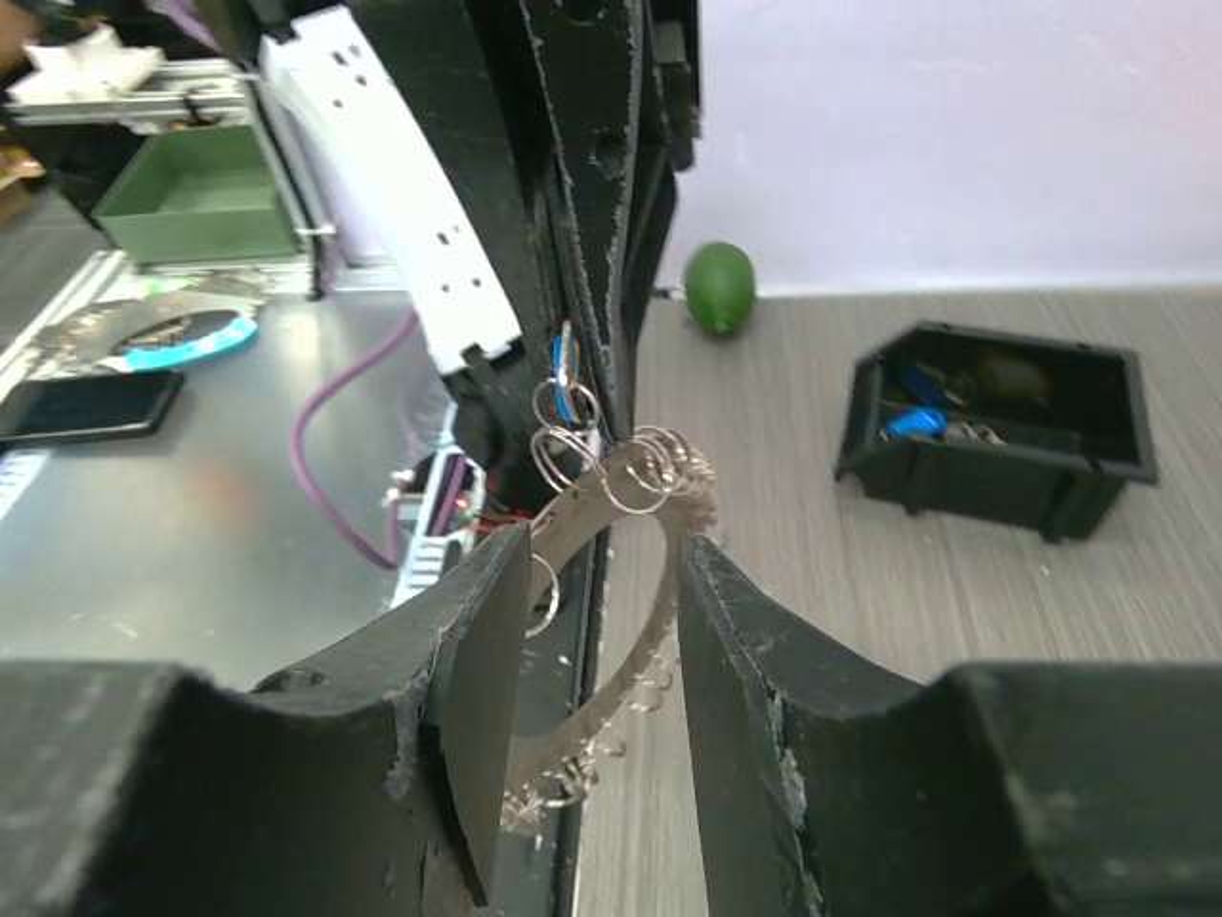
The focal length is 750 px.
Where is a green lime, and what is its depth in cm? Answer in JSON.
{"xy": [718, 277], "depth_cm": 62.2}
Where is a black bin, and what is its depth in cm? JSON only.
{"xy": [986, 421], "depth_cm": 56.4}
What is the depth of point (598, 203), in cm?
16.7
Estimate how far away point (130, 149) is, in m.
1.22
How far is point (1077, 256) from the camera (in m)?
0.72
